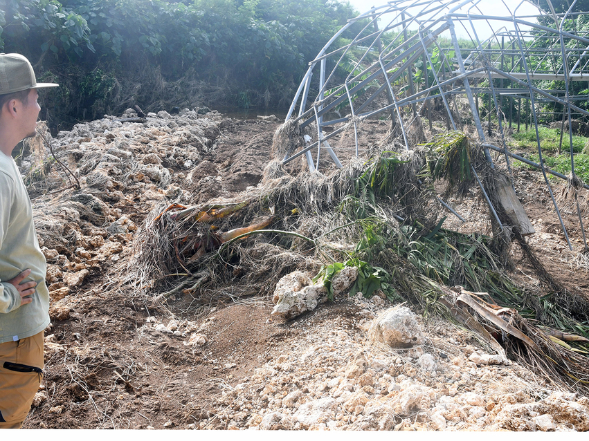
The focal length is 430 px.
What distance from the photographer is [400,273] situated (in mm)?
3190

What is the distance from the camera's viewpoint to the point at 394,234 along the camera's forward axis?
3506 mm

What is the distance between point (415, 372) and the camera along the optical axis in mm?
2160

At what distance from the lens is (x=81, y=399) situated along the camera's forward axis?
2.42 metres

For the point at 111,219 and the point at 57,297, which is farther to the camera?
the point at 111,219

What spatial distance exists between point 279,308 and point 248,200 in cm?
169

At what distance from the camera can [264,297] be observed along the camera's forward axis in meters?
3.45

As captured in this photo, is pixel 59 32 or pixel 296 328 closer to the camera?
pixel 296 328

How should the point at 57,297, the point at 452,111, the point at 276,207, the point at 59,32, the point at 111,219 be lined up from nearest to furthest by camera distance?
the point at 57,297, the point at 276,207, the point at 111,219, the point at 452,111, the point at 59,32

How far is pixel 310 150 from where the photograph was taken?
5.30 m

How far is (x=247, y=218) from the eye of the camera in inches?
170

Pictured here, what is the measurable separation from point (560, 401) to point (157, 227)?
3334mm

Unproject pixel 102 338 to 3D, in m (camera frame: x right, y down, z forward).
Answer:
(-1.36, 0.84, 3.00)

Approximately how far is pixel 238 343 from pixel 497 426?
169 cm

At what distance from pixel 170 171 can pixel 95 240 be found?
8.61ft

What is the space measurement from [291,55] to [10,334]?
1361 centimetres

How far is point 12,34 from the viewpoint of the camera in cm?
918

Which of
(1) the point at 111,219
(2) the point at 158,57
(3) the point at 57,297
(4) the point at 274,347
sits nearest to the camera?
(4) the point at 274,347

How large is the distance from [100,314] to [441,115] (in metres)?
7.70

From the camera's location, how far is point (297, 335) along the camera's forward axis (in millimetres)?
2756

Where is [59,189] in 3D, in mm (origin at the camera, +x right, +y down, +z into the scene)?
(-3208, -429, 5766)

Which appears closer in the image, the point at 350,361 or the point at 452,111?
the point at 350,361

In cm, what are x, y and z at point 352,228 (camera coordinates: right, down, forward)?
(50, 7, 364)
